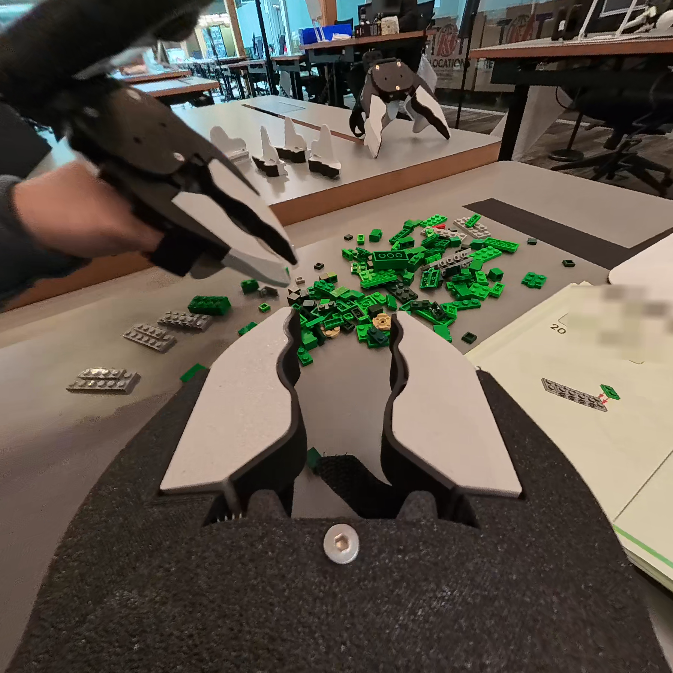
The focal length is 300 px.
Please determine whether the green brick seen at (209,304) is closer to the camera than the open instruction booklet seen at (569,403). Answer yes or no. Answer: no
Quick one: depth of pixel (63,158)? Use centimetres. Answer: approximately 74.8 cm
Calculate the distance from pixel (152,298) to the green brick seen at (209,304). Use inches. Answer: approximately 3.2 in
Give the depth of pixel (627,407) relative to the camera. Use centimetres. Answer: approximately 16.8 cm
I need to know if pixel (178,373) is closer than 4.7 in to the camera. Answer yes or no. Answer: no
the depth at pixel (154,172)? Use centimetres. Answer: approximately 17.2 cm
